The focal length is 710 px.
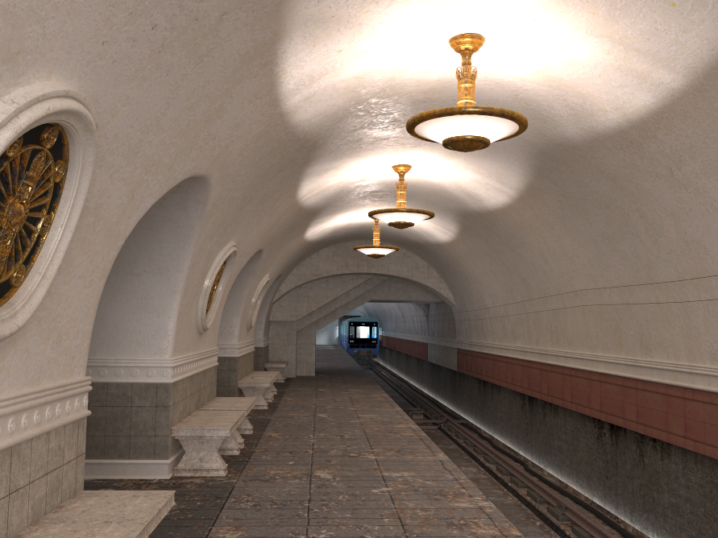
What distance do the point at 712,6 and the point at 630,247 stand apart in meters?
4.25

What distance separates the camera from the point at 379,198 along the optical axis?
13.6 m

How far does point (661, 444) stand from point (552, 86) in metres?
4.68

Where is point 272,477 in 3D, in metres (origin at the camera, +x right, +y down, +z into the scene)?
(-0.90, 2.18, 7.49)

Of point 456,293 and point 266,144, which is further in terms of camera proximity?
point 456,293

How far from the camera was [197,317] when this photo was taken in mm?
8716

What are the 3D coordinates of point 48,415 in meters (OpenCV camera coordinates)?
(-1.76, 0.83, 4.09)

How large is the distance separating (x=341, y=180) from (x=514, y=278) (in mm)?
4429

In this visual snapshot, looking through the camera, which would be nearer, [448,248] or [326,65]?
[326,65]

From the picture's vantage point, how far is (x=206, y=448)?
24.8ft

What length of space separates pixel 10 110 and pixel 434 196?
10.3m

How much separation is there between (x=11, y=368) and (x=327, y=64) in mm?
3457

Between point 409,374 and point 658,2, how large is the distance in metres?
28.8

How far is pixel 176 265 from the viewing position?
7357mm

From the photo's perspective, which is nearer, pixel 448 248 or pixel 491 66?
pixel 491 66

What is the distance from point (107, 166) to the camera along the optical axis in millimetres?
4104

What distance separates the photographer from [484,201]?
11.6 metres

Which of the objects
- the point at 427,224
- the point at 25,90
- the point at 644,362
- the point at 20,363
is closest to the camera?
the point at 25,90

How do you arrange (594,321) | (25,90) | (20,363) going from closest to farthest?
1. (25,90)
2. (20,363)
3. (594,321)

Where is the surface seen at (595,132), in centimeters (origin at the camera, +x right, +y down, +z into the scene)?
(240, -139, 721)

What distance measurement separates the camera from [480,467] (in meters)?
13.9

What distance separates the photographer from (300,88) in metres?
6.07

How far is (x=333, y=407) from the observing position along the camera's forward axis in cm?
1381
